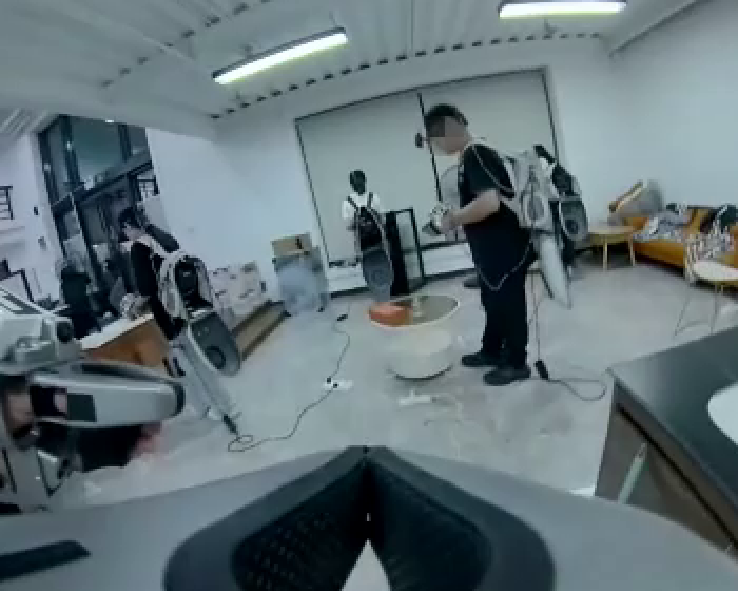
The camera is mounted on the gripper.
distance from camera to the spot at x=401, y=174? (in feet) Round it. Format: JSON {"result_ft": 14}
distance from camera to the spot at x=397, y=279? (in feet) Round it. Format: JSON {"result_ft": 13}
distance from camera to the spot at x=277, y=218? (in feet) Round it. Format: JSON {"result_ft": 15}
